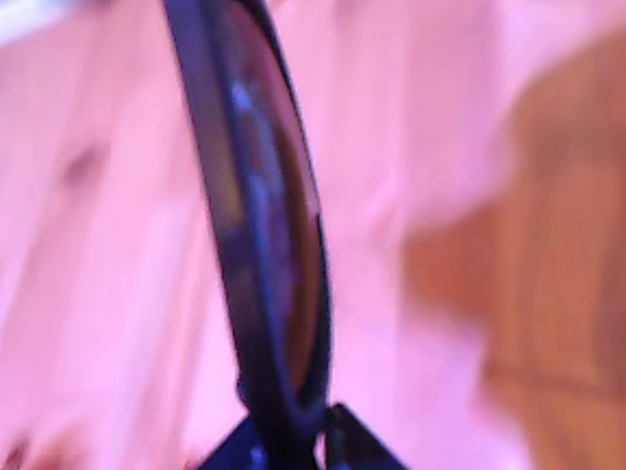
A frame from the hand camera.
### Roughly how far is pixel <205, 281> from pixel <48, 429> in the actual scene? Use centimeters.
10.3 centimeters or so.

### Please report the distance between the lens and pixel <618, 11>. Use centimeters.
Somewhere near 40.9 centimeters.

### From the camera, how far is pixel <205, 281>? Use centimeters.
Depth: 45.8 centimeters.

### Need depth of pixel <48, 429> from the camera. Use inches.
Roughly 18.2 inches.

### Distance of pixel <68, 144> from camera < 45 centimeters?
No

